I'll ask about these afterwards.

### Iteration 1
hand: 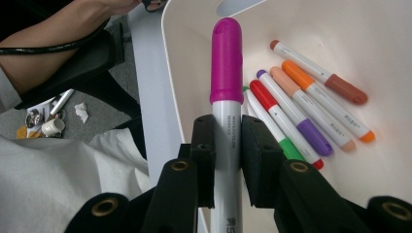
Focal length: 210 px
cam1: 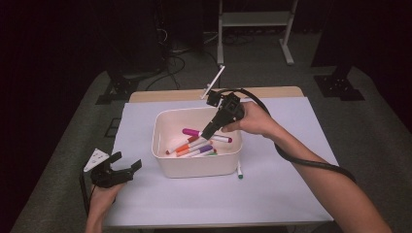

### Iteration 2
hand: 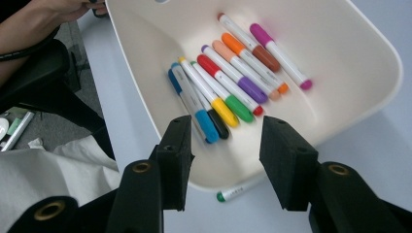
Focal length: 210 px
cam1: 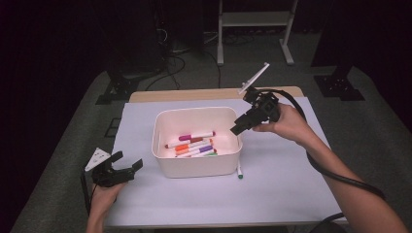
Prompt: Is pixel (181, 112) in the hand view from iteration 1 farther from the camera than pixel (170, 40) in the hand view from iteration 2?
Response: No.

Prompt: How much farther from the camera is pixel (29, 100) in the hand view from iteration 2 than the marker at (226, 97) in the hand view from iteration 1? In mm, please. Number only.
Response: 331

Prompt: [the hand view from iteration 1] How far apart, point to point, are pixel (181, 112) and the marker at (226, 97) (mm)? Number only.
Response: 64

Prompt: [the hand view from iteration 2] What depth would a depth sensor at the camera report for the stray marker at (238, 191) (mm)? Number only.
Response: 268

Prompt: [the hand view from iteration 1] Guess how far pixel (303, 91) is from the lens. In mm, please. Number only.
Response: 260

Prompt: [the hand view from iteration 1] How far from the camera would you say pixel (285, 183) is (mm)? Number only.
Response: 68

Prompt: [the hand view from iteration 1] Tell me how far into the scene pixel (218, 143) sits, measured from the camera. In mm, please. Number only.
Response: 102

